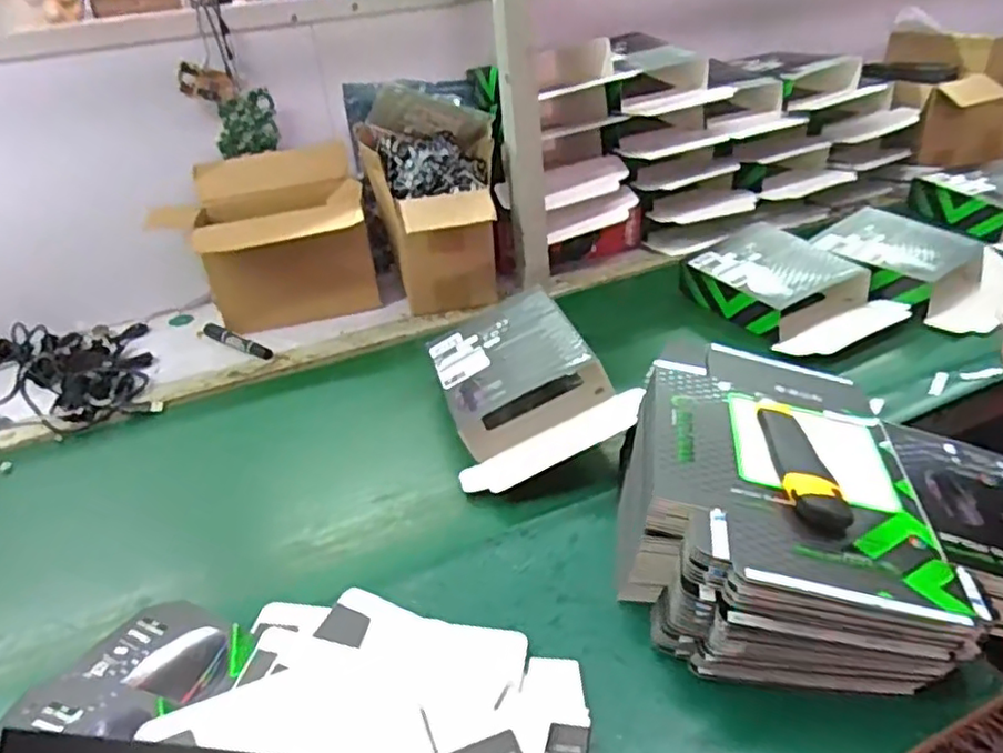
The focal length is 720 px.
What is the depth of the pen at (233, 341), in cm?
102.2
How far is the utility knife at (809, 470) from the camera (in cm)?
58.0
